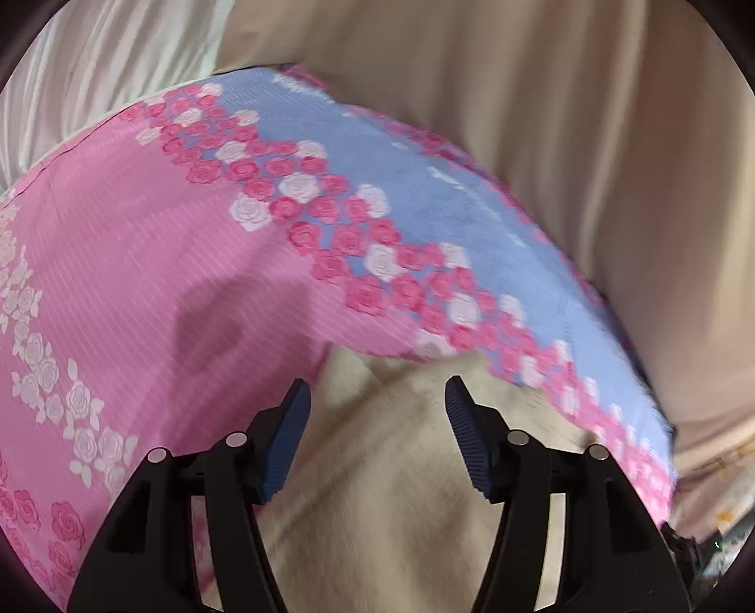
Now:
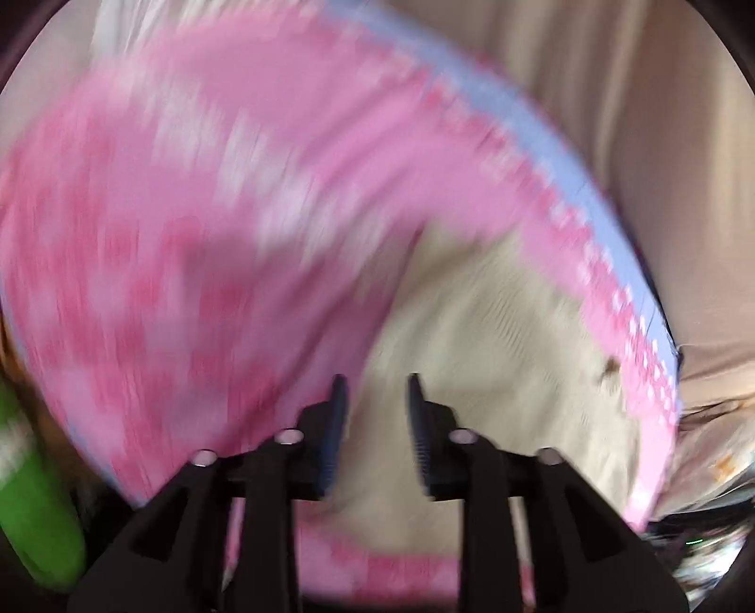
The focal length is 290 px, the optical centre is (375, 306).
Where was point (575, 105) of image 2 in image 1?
[549, 190]
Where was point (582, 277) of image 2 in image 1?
hidden
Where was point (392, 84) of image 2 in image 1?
[263, 258]
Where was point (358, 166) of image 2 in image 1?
hidden
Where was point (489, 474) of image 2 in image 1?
on the gripper
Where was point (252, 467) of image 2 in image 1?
on the gripper
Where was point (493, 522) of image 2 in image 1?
on the gripper
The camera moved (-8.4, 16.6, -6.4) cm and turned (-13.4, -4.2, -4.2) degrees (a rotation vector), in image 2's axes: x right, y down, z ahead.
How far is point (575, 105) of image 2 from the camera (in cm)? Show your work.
In image 1: (549, 190)
Lens distortion: too large to triangulate
Depth by eye ≈ 38.5 cm
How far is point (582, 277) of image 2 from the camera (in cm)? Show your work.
In image 1: hidden, so can't triangulate
Depth by eye ≈ 32.0 cm
